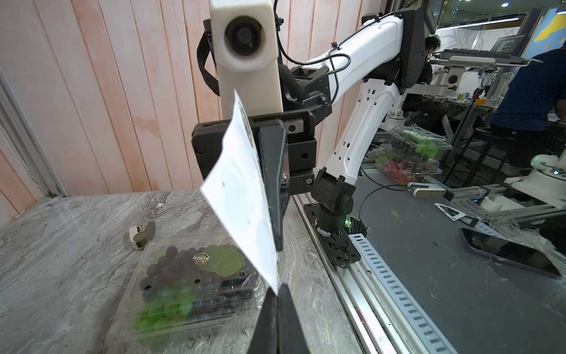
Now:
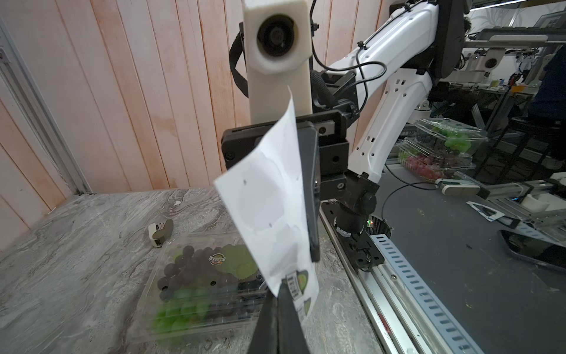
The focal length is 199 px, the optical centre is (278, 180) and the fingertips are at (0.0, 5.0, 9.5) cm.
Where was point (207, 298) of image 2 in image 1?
[190, 295]
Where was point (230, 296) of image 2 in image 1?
[213, 293]
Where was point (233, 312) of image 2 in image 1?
[217, 308]
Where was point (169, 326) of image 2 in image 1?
[152, 325]
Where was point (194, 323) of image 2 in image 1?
[177, 321]
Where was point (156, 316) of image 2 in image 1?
[138, 315]
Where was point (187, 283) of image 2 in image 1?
[170, 283]
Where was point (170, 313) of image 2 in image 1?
[153, 312]
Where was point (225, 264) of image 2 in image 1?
[209, 263]
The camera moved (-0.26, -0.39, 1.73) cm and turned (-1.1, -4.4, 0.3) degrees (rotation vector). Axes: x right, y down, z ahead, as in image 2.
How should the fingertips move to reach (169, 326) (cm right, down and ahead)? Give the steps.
Same point in image 1: (152, 325)
Lens distortion: small
Corrected for the turn = (152, 325) rotated by (1.1, 4.4, -0.3) degrees = (175, 314)
Parallax in y = 314 - 326 = -12 px
Pixels from centre = 314 - 180 = 134 px
Depth = (focal length * move down - pixels from centre * move ahead) / parallax = (199 * (-0.39) - 134 * 1.73) / (-12) = (-77.61 - 231.82) / (-12) = -309.43 / (-12) = 25.8 cm
Right of the camera: about -14.1 cm
Down from the camera: about 17.7 cm
Offset = (right, down, depth) - fingertips = (-14.1, 17.7, 25.8) - (0.0, 5.0, 9.5) = (-14.1, 12.7, 16.3) cm
Between the fingers? no
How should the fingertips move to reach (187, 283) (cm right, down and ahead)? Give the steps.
Same point in image 1: (170, 283)
Lens distortion: small
Corrected for the turn = (170, 283) rotated by (1.1, 4.4, -0.3) degrees = (190, 275)
Parallax in y = 275 - 283 = -8 px, too small to triangulate
Depth: about 28.8 cm
Right of the camera: about -13.1 cm
Down from the camera: about 13.9 cm
Offset = (right, down, depth) - fingertips = (-13.1, 13.9, 28.8) - (0.0, 5.0, 9.5) = (-13.1, 8.9, 19.3) cm
Between the fingers? no
